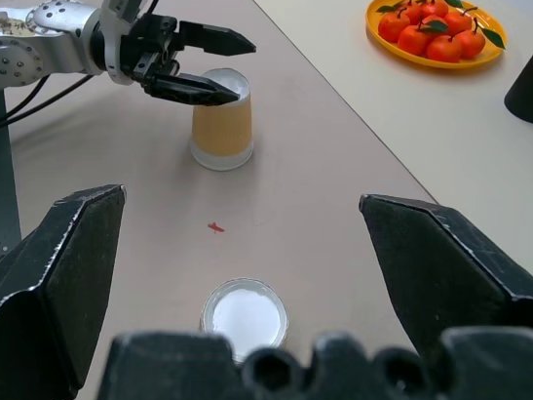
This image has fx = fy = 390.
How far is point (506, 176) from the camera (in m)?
0.403
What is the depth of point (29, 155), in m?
0.402
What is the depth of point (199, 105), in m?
0.355
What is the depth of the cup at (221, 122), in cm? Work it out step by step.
Real size ~ 10.1 cm
Endpoints: (221, 68), (221, 170)
Apparent size = 170 - 68 = 102 px
Distance from the camera = focal length * real size / apparent size = 390 * 10.1 / 102 = 38.6 cm
